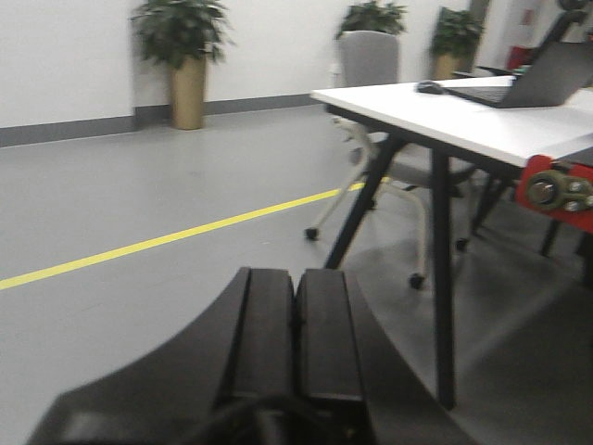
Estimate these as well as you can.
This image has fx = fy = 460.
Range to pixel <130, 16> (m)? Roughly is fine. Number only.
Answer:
3.1
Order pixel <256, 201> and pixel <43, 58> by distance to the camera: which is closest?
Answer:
pixel <256, 201>
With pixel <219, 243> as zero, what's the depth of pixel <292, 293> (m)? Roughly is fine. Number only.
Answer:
-1.8
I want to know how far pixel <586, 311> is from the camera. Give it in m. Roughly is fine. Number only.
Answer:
1.7
